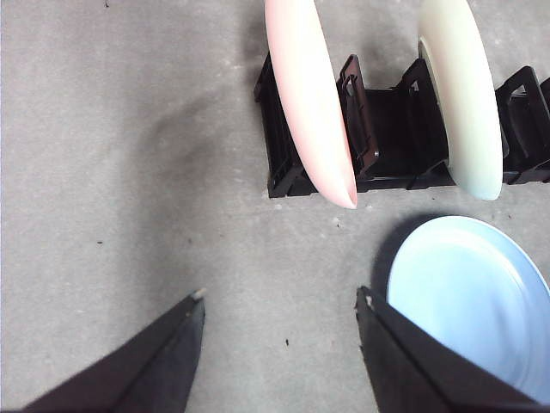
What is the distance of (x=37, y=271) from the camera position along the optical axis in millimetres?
310

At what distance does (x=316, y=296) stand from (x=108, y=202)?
20.4 cm

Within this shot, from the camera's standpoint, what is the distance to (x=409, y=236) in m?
0.384

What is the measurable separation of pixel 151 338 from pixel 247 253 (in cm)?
26.8

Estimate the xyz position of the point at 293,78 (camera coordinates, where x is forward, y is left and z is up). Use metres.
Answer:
(0.242, -0.007, 0.080)

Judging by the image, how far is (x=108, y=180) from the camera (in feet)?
1.136

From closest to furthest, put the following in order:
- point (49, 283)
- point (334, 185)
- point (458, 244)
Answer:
point (334, 185) < point (49, 283) < point (458, 244)

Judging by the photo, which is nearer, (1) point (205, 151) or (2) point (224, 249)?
(2) point (224, 249)

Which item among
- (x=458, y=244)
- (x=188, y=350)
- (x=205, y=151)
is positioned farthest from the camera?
(x=458, y=244)

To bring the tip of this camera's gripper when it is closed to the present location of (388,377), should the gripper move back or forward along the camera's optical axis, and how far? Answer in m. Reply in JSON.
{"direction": "back", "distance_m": 0.029}

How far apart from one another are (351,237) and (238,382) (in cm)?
17.0

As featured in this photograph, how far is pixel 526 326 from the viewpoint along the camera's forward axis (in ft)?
1.314

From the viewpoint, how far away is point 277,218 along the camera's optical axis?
1.238 ft

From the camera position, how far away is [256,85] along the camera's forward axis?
0.403 meters

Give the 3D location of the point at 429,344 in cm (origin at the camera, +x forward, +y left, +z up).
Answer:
(8.6, -3.2, -3.0)

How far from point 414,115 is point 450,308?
7.93 inches

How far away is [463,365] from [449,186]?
1.316 ft

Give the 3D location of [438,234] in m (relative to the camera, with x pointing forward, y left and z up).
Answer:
(0.407, -0.163, -0.029)

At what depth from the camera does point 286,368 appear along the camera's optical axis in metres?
0.338

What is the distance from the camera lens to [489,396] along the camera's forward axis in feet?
0.224

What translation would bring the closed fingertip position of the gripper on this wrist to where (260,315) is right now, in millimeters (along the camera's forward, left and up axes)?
(222, 19, -66)

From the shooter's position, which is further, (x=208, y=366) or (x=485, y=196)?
(x=485, y=196)

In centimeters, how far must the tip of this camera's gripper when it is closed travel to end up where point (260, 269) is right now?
23.7

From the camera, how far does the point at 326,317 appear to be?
0.360m

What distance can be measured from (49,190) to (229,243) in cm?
15.7

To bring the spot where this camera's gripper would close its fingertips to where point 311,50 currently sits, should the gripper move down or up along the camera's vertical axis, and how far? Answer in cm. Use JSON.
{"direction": "up", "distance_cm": 12.8}

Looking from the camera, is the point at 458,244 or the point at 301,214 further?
the point at 458,244
